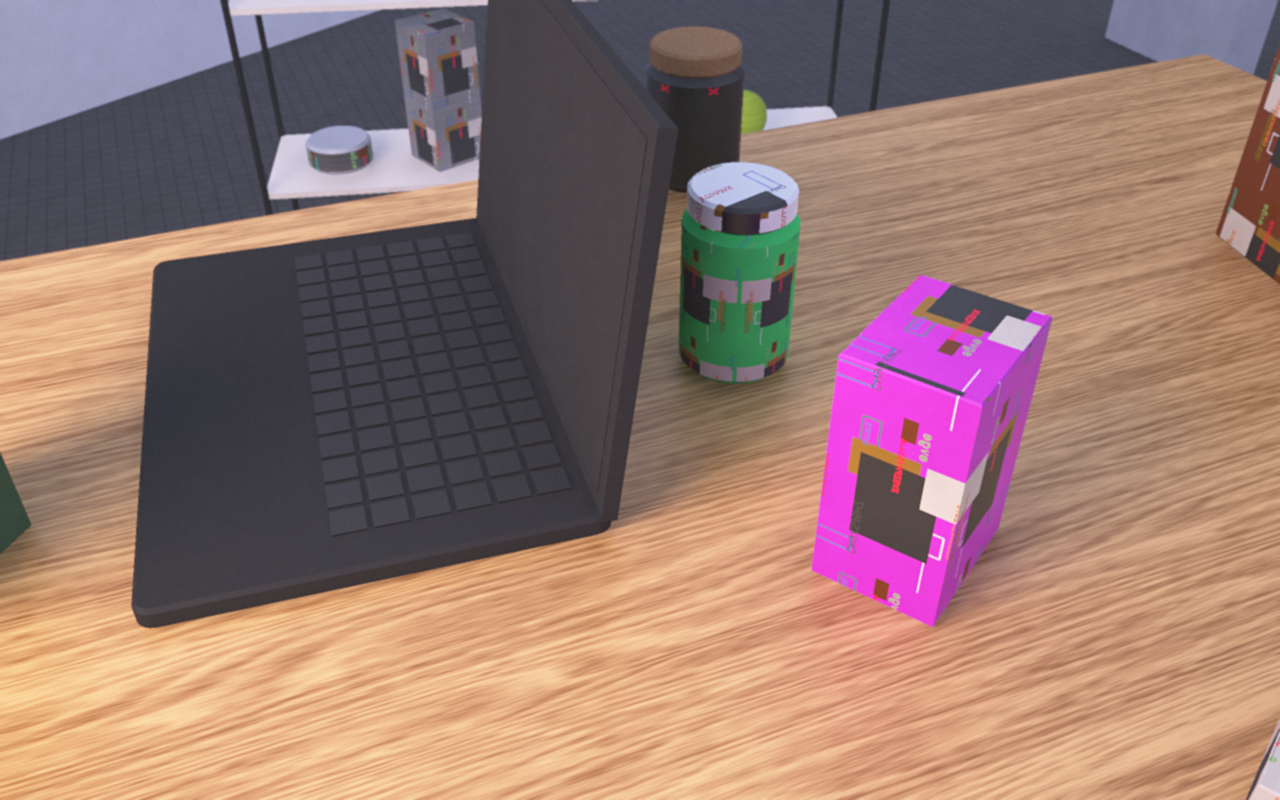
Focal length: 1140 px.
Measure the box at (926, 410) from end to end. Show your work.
Real size ≈ 13.8 cm
Opposite edges: (878, 600), (958, 287)
Apparent size = √((958 − 878)² + (600 − 287)²) = 323 px
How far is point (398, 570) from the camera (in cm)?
50.5
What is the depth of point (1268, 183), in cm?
71.2
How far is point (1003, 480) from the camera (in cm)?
50.1
